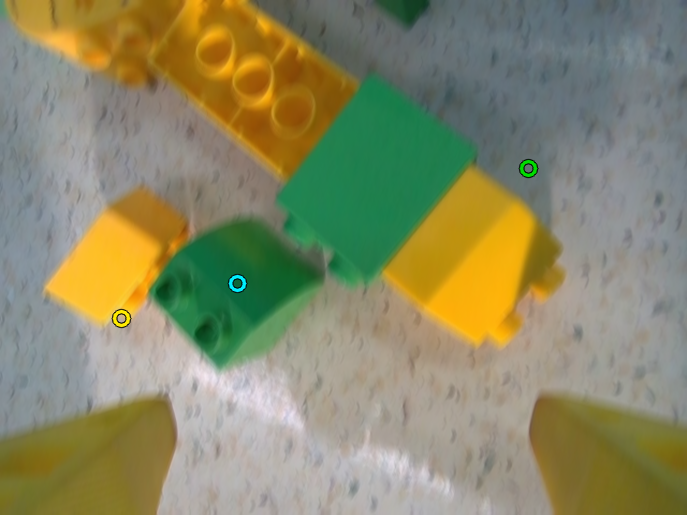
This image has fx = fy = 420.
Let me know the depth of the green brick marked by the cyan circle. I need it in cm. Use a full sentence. The depth at the green brick marked by the cyan circle is 11.1 cm.
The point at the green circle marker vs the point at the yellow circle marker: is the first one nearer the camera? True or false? True.
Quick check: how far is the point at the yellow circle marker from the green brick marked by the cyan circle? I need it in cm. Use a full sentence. A string stretched from the point at the yellow circle marker to the green brick marked by the cyan circle would measure 7.0 cm.
